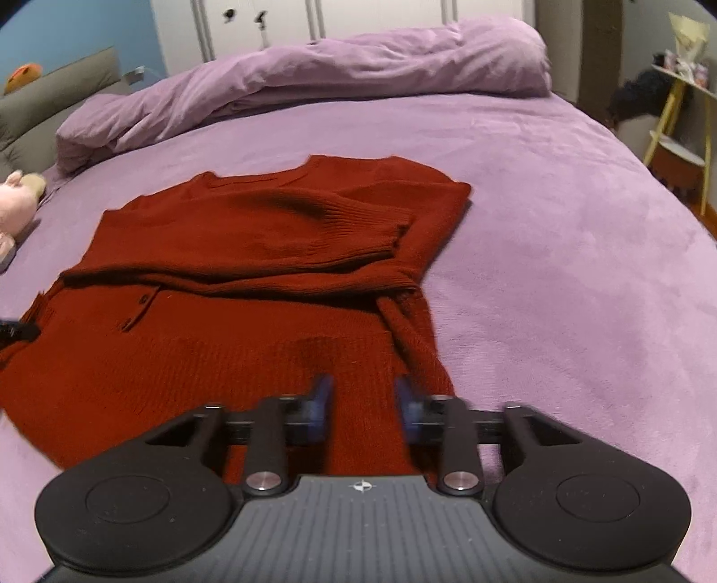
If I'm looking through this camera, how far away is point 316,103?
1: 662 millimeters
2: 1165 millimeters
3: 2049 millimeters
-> 1
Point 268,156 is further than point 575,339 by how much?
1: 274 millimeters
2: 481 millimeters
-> 1
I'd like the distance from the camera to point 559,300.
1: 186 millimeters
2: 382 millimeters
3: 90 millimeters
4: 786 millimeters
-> 1
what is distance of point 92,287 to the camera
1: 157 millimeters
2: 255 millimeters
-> 2
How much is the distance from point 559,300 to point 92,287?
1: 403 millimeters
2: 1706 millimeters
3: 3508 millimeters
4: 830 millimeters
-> 1
